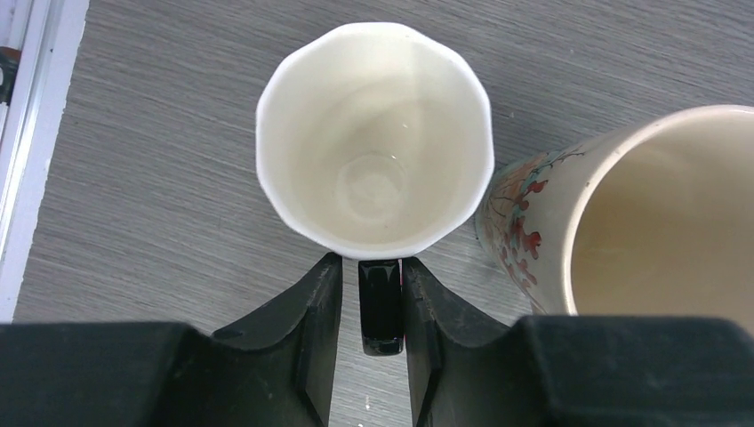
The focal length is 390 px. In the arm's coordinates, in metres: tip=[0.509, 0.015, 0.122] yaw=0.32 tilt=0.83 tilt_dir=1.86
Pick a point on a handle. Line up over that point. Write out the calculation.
Handle: pixel (381, 307)
Where the gripper would land: (370, 261)
Gap right in the image ≈ 0.004 m
Gap up in the image ≈ -0.014 m
Image right, in the arm's axes = (cos(yaw), sin(yaw)) = (cos(0.32), sin(0.32)) = (0.949, 0.315)
Image up, in the arm's axes = (-sin(yaw), cos(yaw)) = (-0.315, 0.949)
Move = gap right · image right + gap up · image up = 0.004 · (0.949, 0.315) + (-0.014) · (-0.315, 0.949) = (0.008, -0.012) m
Goal = tip + move = (0.509, 0.015) + (0.008, -0.012) = (0.517, 0.003) m
Length of the move = √(0.008² + (-0.012)²) = 0.014 m
Lined up before the move (within 0.02 m)? 0.014 < 0.02, so yes
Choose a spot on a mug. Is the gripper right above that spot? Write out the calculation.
Mug: pixel (616, 217)
Where the gripper would land: (370, 261)
Gap right in the image ≈ 0.134 m
Gap up in the image ≈ 0.014 m
Image right, in the arm's axes = (cos(yaw), sin(yaw)) = (cos(0.32), sin(0.32)) = (0.949, 0.315)
Image up, in the arm's axes = (-sin(yaw), cos(yaw)) = (-0.315, 0.949)
Move = gap right · image right + gap up · image up = 0.134 · (0.949, 0.315) + 0.014 · (-0.315, 0.949) = (0.123, 0.055) m
Goal = tip + move = (0.509, 0.015) + (0.123, 0.055) = (0.632, 0.070) m
Length of the move = √(0.123² + 0.055²) = 0.135 m
Lined up (within 0.02 m)? 0.135 ≥ 0.02, so no
